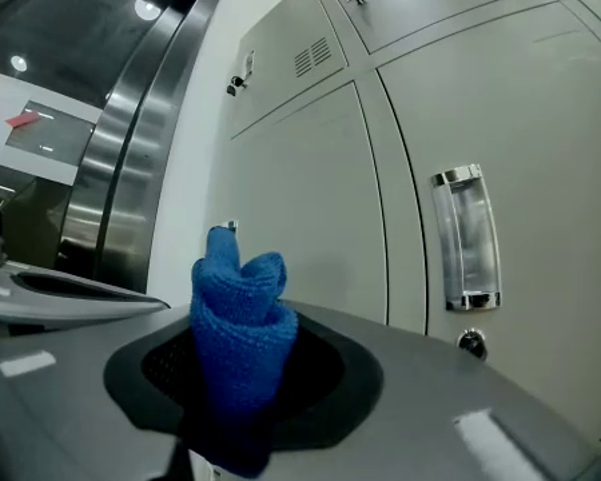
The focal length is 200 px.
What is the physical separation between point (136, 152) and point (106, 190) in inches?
8.35

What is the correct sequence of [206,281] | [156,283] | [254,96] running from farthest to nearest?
[254,96] > [156,283] > [206,281]

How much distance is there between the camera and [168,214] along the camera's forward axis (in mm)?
309

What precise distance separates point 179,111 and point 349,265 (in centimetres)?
41.7

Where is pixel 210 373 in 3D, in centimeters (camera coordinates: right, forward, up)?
(-3.2, 6.9, -5.4)

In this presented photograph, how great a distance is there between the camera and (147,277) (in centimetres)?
26.3

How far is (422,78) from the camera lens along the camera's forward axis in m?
0.156

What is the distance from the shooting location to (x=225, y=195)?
333 mm

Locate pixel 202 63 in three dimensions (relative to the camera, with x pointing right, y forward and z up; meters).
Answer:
(-0.238, 0.360, 0.464)

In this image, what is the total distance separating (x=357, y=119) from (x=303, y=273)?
0.176 meters

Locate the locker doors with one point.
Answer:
(517, 118)

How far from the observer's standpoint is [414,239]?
162 millimetres

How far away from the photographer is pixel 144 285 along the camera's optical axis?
25.8 centimetres

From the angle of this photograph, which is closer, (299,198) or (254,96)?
(299,198)

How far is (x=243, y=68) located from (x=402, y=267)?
21.21 inches

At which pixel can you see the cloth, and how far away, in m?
(241,324), 0.068 m

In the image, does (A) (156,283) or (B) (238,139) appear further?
(B) (238,139)

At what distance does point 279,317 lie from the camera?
0.078 m

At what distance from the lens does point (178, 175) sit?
0.325 m
